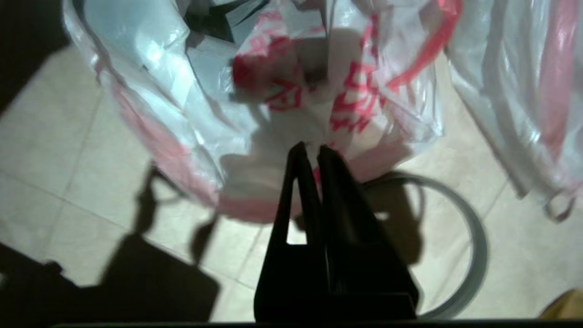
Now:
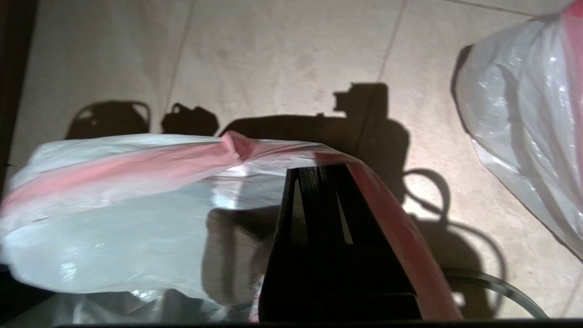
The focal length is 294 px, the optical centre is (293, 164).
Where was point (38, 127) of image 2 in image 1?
out of view
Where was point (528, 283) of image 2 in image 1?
[466, 190]
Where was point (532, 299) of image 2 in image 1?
[465, 202]
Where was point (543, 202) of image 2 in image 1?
[495, 117]
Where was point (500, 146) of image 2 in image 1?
[473, 64]
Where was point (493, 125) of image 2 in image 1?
[473, 42]
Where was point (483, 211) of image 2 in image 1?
[445, 126]
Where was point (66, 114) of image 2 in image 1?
out of view
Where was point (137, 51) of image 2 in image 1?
out of view
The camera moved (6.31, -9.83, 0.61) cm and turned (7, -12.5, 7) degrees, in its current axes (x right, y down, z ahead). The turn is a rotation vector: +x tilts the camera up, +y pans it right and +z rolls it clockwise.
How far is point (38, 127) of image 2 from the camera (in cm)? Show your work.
In image 1: out of view, so can't triangulate
Depth by eye ≈ 51.3 cm
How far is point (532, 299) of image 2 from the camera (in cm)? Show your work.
In image 1: (465, 202)
Lens distortion: small
Corrected for the turn = (465, 202) rotated by (-7, 12.5, -7) degrees = (578, 219)
Disparity in y = 219 − 299 = -80 px
Pixels from centre = 219 − 164 = 55 px
Depth = (focal length × move down − pixels from centre × move ahead) ÷ disparity = (294 × (-9.83) − 55 × 0.61) ÷ (-80) = (-2890.02 − 33.55) ÷ (-80) = -2923.57 ÷ (-80) = 36.5 cm
